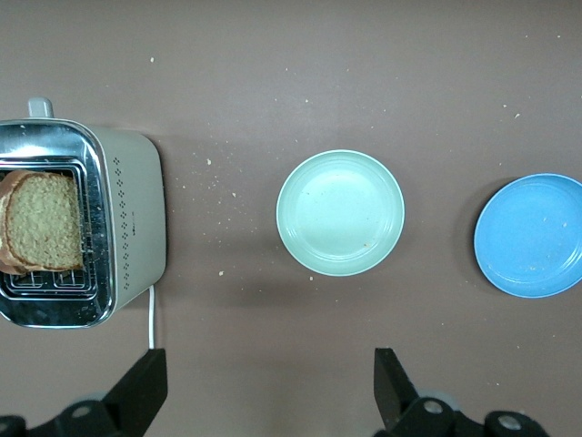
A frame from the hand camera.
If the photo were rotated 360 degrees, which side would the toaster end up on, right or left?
Left.
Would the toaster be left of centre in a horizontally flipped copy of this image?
No.
